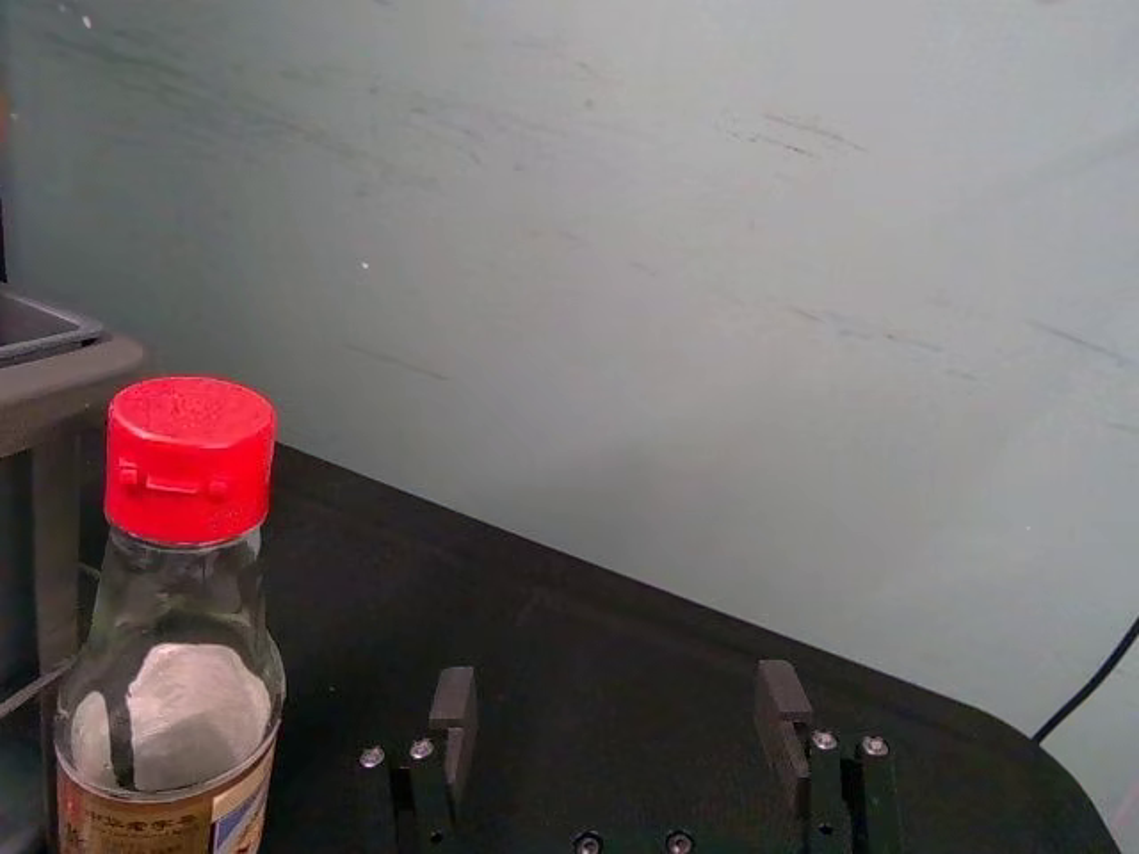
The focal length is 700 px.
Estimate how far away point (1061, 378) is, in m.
0.607
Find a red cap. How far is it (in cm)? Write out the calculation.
Location: (187, 436)
Edges: (187, 544), (192, 378)
Size in the image = sqrt((192 - 187)^2 + (544 - 378)^2) = 166 px
Actual size ≈ 3.2 cm
Distance from the camera = focal length * actual size / size in the image = 700 * 3.2 / 166 = 13.5 cm
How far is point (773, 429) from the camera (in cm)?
68.2
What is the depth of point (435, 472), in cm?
78.6
